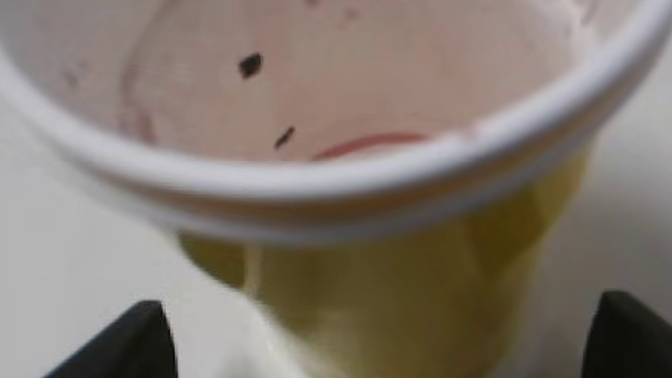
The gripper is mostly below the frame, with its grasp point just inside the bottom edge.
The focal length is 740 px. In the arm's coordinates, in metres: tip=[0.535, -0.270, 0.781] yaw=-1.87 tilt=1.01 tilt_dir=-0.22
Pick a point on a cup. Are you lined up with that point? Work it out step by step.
Cup: pixel (351, 82)
Going straight down, the gripper lands at: (386, 370)
Error right in the picture: about -0.002 m
Error up in the picture: about 0.041 m
Picture right, in the arm's axes = (cos(yaw), sin(yaw)) = (cos(-1.87), sin(-1.87)) = (-0.295, -0.956)
Picture up, in the arm's axes = (-sin(yaw), cos(yaw)) = (0.956, -0.295)
Move = error right * picture right + error up * picture up = -0.002 * (-0.295, -0.956) + 0.041 * (0.956, -0.295) = (0.040, -0.010) m
Target = tip + move = (0.535, -0.270) + (0.040, -0.010) = (0.575, -0.280) m
Distance to move = sqrt(0.040^2 + (-0.010)^2) = 0.041 m
Lined up (within 0.02 m)? 0.041 >= 0.02, so no
